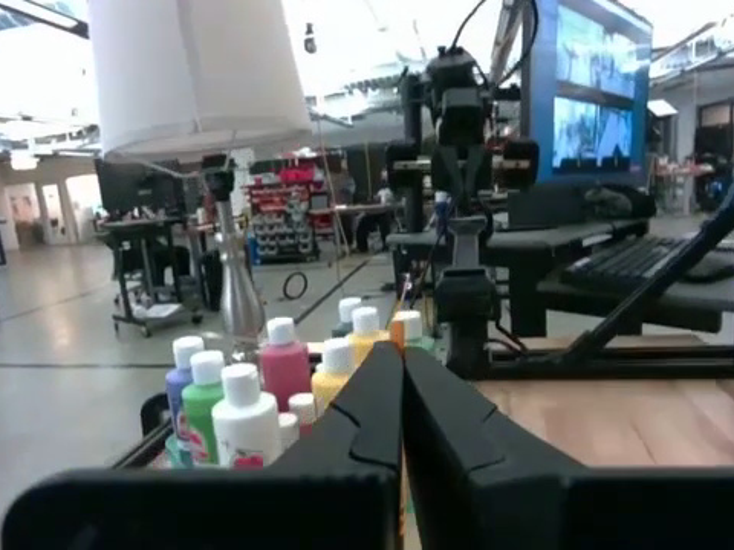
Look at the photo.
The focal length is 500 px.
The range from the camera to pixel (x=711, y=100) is 185.6in.
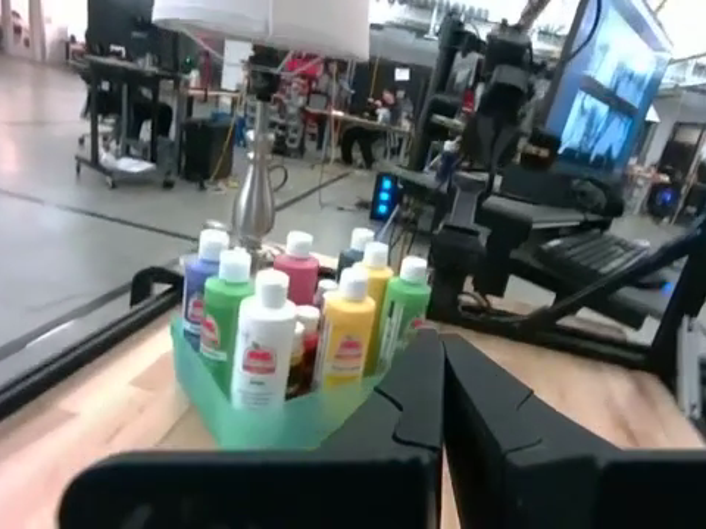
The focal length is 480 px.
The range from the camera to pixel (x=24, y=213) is 99.9in.
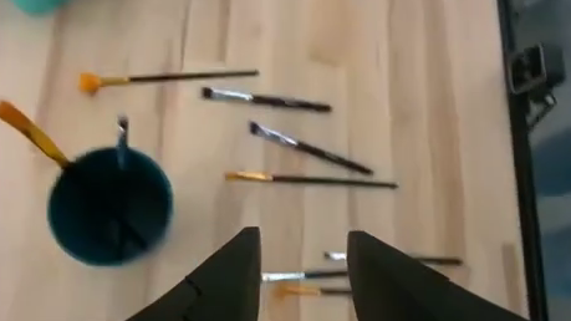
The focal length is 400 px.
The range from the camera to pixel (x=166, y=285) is 13.8in.
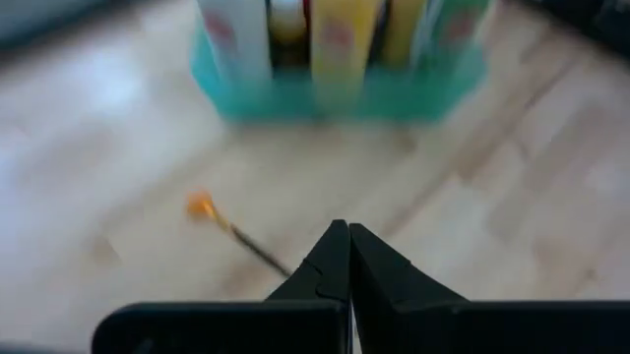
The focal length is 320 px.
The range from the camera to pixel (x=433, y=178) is 11.7in.
